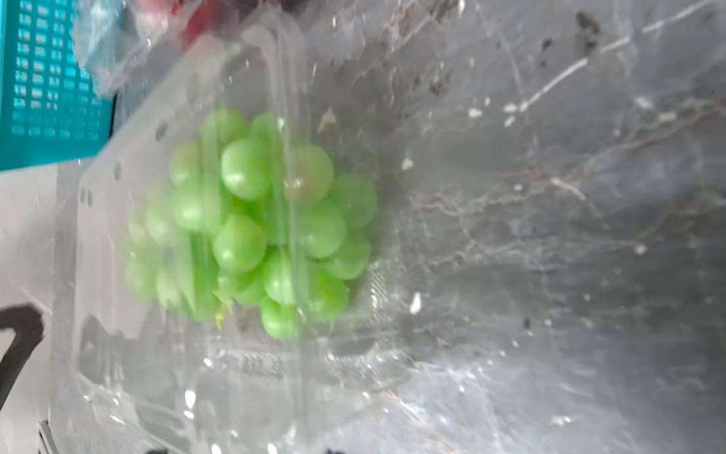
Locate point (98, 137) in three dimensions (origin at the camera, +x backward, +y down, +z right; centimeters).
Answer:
(-38.3, -8.1, -25.4)

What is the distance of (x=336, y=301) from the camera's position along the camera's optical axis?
169 millimetres

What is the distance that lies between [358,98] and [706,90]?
0.328 feet

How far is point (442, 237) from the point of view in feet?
0.511

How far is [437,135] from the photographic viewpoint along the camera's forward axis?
0.158 meters

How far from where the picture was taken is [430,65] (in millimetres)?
160

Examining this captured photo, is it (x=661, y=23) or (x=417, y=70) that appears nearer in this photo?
(x=661, y=23)

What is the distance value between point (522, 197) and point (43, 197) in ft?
2.425

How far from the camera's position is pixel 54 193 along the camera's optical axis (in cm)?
63.5

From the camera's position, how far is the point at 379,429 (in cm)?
17.1

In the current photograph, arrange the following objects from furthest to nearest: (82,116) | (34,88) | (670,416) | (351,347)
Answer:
(82,116) → (34,88) → (351,347) → (670,416)

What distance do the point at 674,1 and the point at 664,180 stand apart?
0.037m

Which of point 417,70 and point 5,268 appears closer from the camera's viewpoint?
point 417,70

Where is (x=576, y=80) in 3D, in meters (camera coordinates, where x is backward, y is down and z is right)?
(-0.132, -0.035, 0.052)

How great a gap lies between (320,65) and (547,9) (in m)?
0.090

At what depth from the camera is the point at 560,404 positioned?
0.436 ft

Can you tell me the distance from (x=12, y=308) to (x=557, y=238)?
0.234m

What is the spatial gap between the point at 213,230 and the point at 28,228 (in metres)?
0.674

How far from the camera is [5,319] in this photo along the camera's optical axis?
18.8 cm

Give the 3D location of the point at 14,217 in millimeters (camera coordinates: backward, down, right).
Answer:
(-593, -14, -546)

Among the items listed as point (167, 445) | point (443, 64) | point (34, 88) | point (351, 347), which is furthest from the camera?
point (34, 88)

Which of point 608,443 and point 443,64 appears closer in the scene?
point 608,443

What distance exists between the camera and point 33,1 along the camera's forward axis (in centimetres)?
30.1
